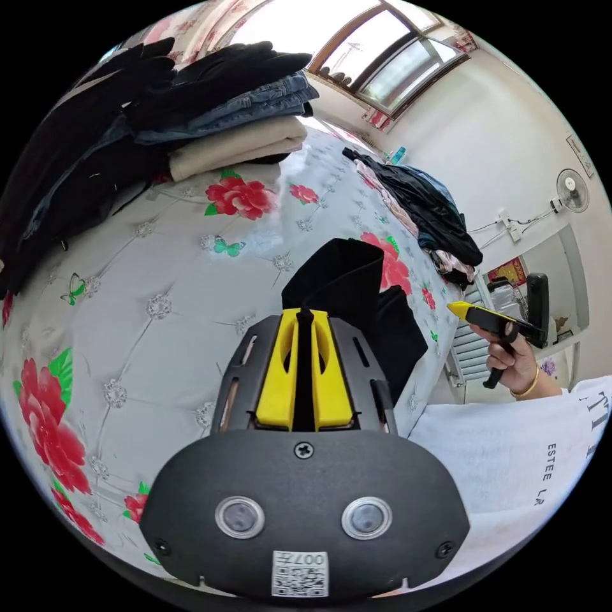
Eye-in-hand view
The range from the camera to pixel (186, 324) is twenty-three centimetres.
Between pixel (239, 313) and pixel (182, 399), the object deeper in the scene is pixel (239, 313).
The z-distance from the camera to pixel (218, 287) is twenty-seven centimetres.
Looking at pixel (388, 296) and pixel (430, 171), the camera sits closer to pixel (388, 296).
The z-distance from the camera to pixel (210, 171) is thirty-five centimetres.
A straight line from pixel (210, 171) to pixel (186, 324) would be forty-one centimetres long.
